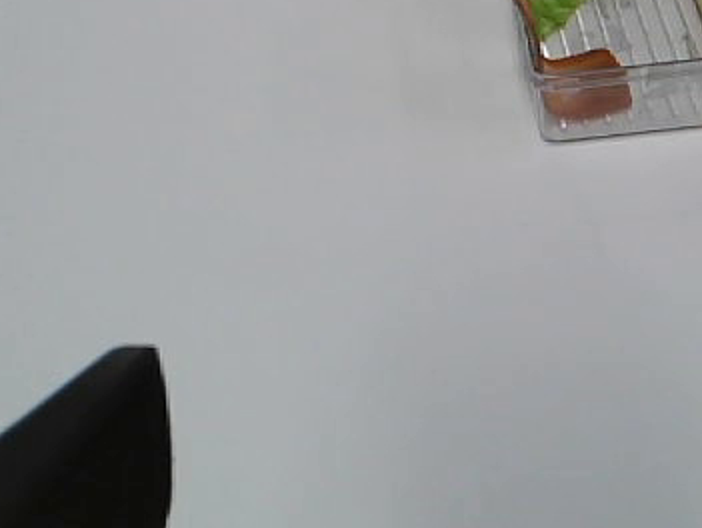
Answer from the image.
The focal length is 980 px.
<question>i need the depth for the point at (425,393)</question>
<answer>From the viewpoint of this photo, the point at (425,393) is 0.397 meters away.</answer>
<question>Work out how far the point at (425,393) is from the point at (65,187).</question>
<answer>The segment joining the point at (425,393) and the point at (65,187) has a length of 0.203 meters.</answer>
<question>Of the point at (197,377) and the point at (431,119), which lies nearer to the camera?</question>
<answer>Comparing the point at (197,377) and the point at (431,119), the smaller distance from the camera belongs to the point at (197,377).</answer>
